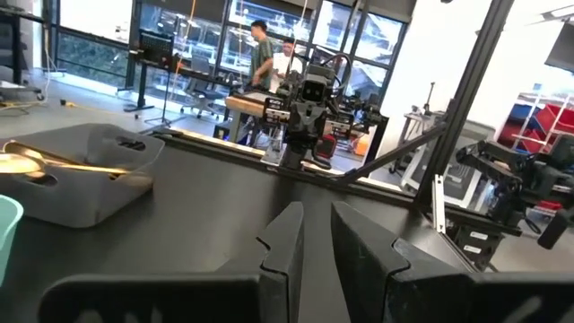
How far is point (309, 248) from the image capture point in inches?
17.86

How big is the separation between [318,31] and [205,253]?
13.659 ft

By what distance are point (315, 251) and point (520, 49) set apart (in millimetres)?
3491

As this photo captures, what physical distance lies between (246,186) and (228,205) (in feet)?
0.35

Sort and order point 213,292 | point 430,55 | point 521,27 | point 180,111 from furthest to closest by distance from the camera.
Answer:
point 180,111, point 430,55, point 521,27, point 213,292

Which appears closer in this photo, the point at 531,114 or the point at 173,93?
the point at 531,114

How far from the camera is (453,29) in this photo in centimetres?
359.6

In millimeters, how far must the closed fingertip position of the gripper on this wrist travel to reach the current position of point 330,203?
551

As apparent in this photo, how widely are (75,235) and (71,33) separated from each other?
15.522 ft

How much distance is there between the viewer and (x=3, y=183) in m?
0.34

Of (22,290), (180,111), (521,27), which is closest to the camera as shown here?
(22,290)

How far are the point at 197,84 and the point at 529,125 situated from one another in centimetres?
416.9

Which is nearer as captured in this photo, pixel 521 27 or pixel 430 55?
pixel 521 27

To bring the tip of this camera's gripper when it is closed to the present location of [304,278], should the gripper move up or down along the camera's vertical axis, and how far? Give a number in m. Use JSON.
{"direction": "down", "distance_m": 0.131}

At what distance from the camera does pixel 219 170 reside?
677mm

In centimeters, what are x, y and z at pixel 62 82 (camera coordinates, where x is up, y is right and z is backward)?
(117.0, -327.5, -413.7)

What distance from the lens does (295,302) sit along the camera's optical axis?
0.251 ft

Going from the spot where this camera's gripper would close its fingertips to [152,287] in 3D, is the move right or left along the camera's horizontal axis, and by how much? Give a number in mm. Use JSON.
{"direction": "left", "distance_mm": 27}

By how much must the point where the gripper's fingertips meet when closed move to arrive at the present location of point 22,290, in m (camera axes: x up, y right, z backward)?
(-0.097, -0.256, -0.156)

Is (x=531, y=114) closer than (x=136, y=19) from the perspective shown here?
Yes

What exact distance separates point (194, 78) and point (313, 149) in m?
3.64

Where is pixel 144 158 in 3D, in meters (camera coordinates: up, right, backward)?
(0.011, -0.257, -0.512)

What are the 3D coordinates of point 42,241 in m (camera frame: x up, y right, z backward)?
(-0.088, -0.280, -0.326)

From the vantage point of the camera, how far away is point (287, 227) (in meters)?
0.08

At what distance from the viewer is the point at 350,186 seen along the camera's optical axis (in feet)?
2.56

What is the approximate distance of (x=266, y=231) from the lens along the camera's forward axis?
0.258 feet

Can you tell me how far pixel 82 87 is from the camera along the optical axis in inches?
163.55
